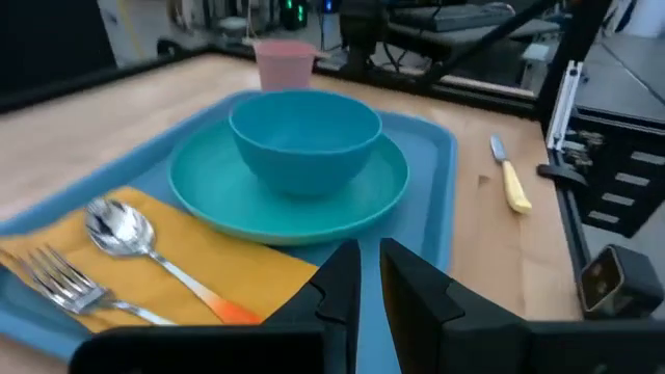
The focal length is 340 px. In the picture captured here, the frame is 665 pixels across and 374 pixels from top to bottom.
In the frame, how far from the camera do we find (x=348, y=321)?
2.41 inches

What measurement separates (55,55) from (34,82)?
0.734 ft

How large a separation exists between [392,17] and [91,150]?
0.818 m

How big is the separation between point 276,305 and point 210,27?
564.4 centimetres

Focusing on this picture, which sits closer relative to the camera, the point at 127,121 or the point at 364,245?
the point at 364,245

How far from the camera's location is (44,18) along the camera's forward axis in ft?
6.701

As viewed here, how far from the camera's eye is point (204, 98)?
1.947 ft

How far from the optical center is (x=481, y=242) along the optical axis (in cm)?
34.2

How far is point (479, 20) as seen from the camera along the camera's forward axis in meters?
1.015

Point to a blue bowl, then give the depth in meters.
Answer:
[304, 135], 0.401 meters

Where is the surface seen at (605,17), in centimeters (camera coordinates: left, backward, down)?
(-41.9, -51.7, -27.0)

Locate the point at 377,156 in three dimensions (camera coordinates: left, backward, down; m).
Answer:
(-0.052, -0.413, -0.042)

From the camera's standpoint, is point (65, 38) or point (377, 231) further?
point (65, 38)

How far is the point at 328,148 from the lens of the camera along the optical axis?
0.395m

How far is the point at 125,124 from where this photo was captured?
1.606ft

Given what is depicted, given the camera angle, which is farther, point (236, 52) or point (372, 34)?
point (236, 52)

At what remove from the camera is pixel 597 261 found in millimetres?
278

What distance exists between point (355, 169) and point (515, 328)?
284 millimetres
